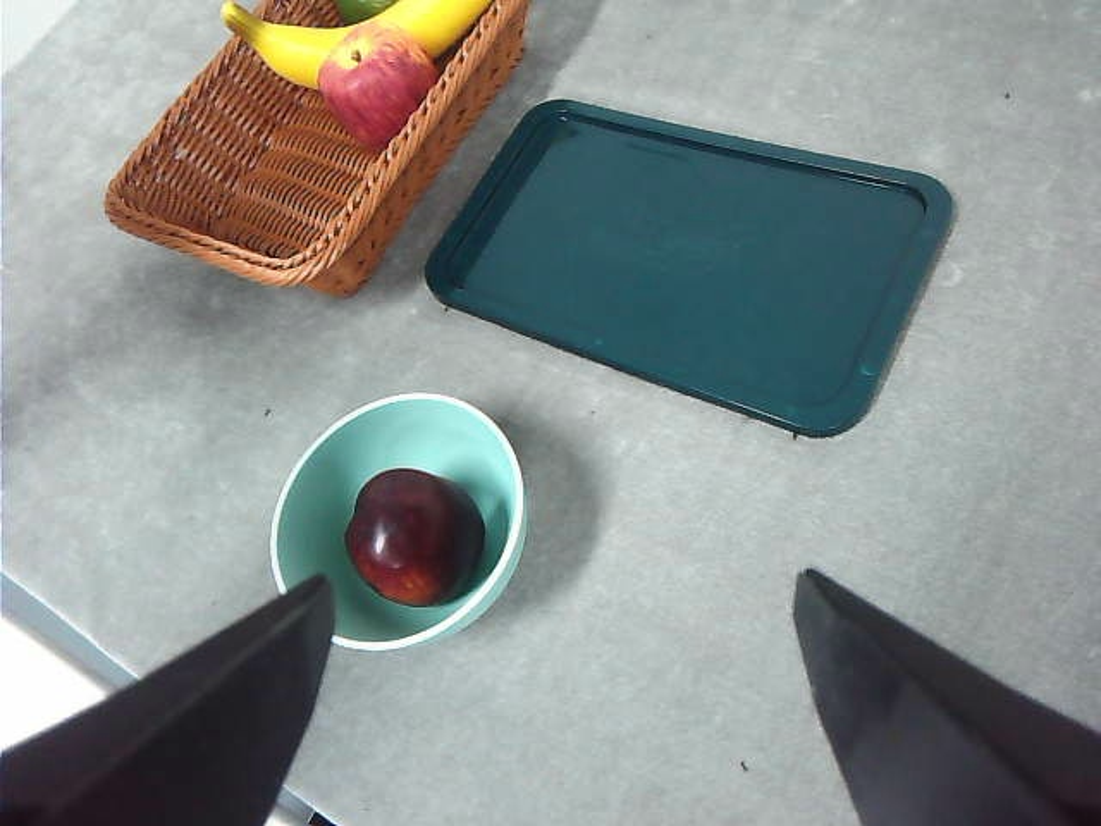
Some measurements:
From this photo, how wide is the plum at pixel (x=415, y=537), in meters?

0.060 m

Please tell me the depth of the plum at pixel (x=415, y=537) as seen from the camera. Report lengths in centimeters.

33.5 cm

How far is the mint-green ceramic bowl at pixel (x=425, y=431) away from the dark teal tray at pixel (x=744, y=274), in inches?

7.5 in

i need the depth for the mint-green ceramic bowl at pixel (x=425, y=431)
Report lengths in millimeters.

389 mm

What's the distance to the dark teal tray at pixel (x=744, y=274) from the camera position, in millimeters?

421 mm

